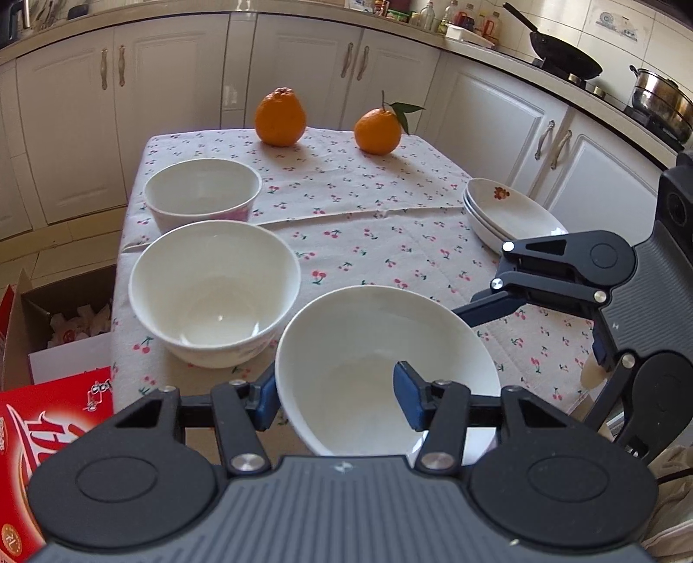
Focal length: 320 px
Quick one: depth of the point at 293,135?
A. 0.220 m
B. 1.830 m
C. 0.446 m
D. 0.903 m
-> C
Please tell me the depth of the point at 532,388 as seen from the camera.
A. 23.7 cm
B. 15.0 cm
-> A
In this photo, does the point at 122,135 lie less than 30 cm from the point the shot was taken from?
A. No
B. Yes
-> A
